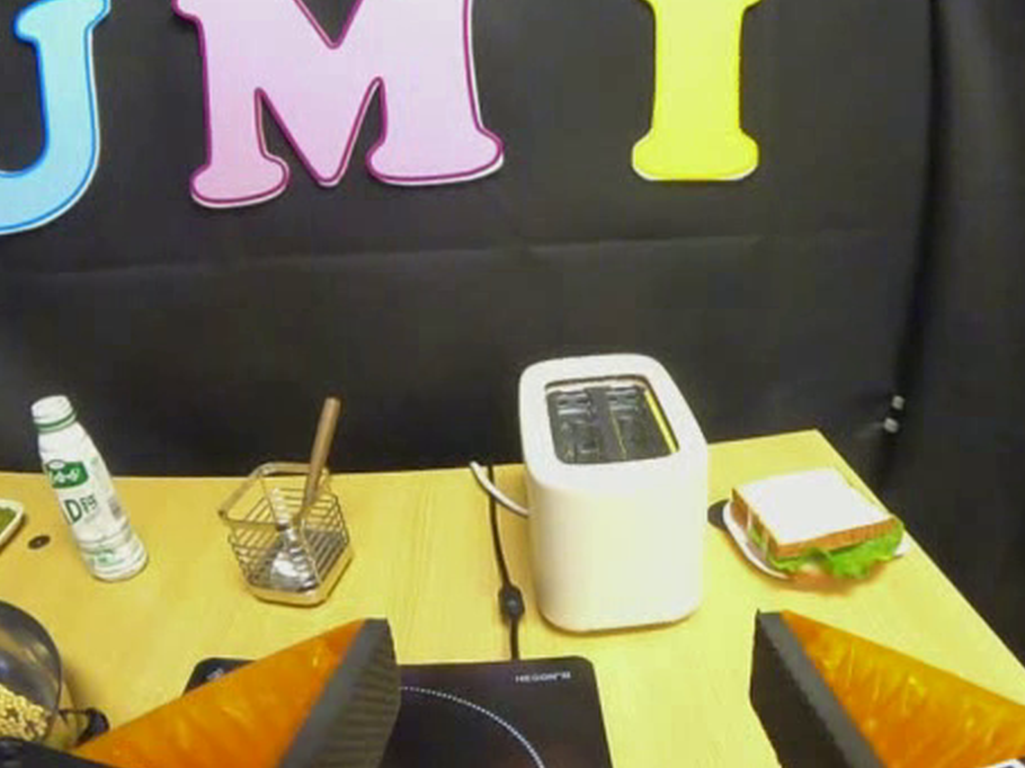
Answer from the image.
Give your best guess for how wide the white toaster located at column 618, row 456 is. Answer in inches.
4.7 in

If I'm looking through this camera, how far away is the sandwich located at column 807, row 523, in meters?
0.540 m

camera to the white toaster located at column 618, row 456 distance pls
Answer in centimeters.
49.2 cm

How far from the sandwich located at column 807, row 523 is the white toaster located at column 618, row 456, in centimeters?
18.4 cm

